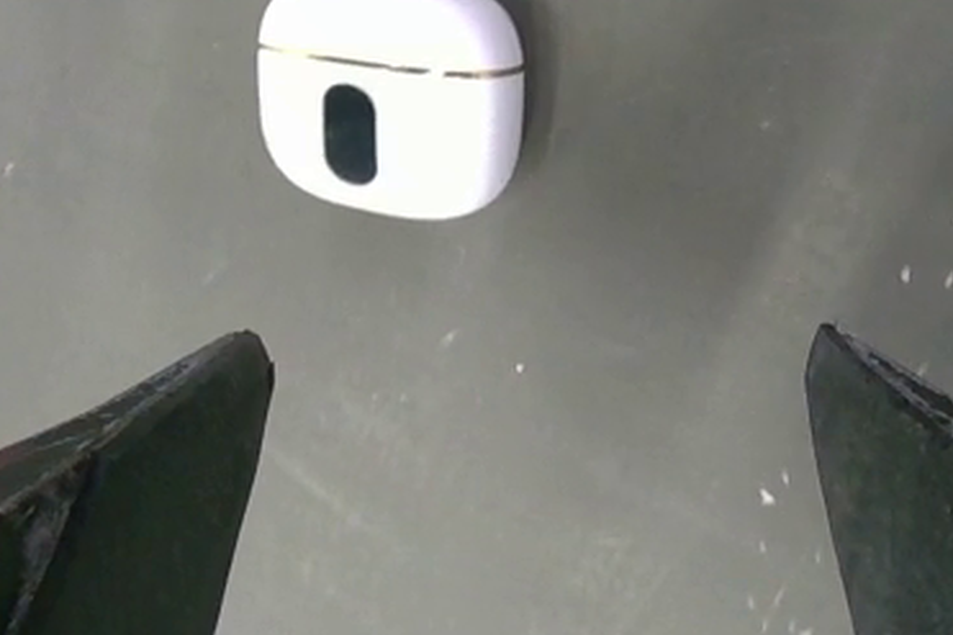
Q: What's the fingertip-to-target distance if the target is the white charging case located at x=389, y=65, in cm?
A: I estimate 5.9 centimetres.
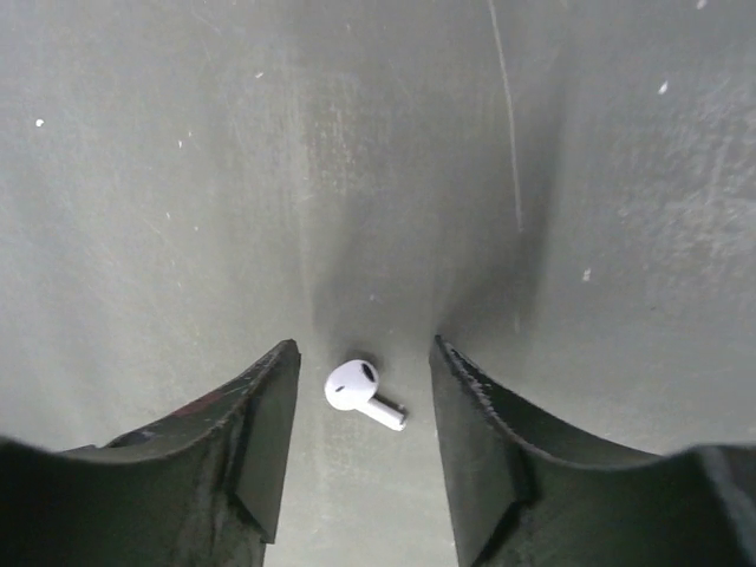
Q: What's the fingertip-to-target distance if the target is the white earbud located at x=352, y=383, in cm?
A: I estimate 1.6 centimetres.
